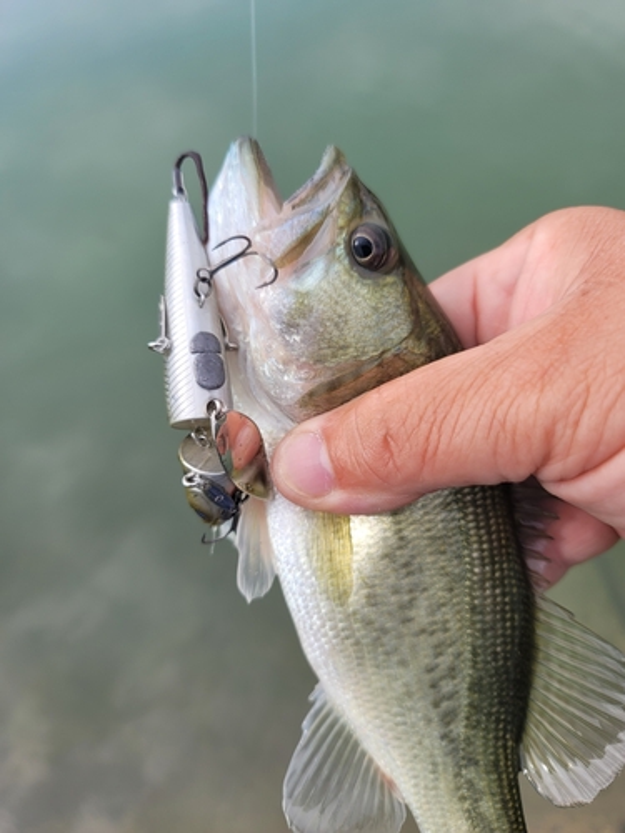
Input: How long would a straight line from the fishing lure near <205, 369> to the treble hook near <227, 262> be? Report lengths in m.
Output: 0.024
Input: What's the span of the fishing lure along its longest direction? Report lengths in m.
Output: 0.083
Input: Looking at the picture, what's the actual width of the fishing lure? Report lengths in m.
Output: 0.013
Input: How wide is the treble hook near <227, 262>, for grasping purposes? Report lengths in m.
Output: 0.013
